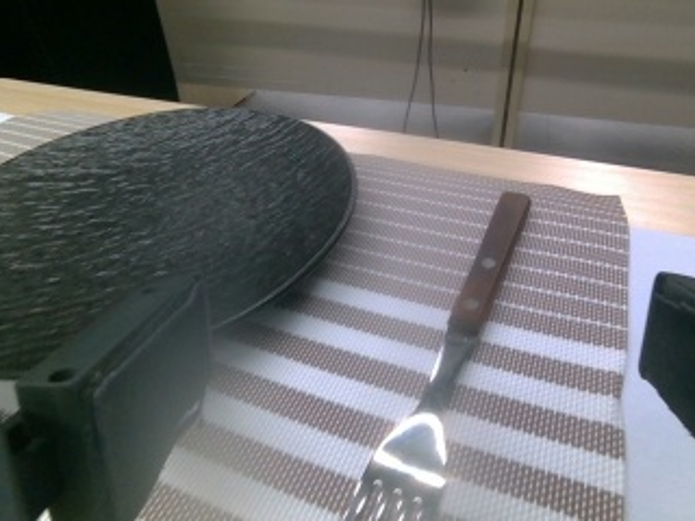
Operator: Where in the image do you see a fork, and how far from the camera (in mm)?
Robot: [461, 326], 181mm
